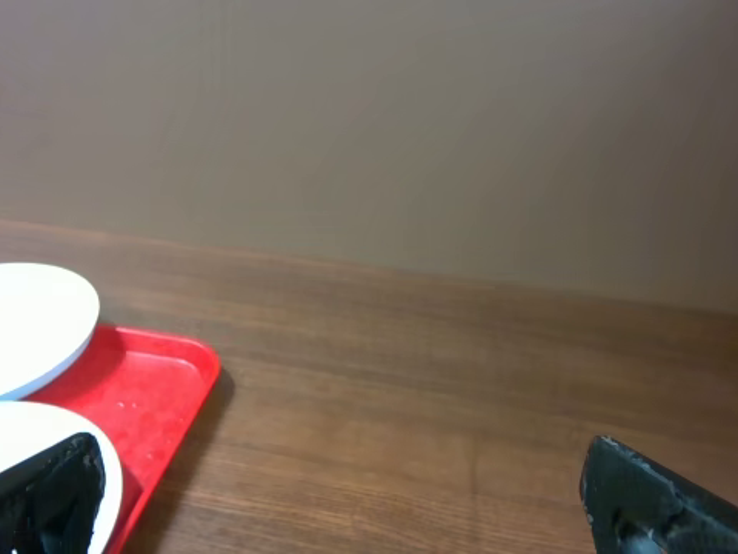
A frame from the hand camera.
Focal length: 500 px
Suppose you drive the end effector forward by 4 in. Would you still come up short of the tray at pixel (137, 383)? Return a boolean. True
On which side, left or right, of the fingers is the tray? To grasp the tray, the jaws have to slide left.
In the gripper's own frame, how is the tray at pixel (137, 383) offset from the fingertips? The hand-frame displacement from the fingertips to the tray at pixel (137, 383) is 6.3 in left, 6.5 in down and 9.5 in forward.
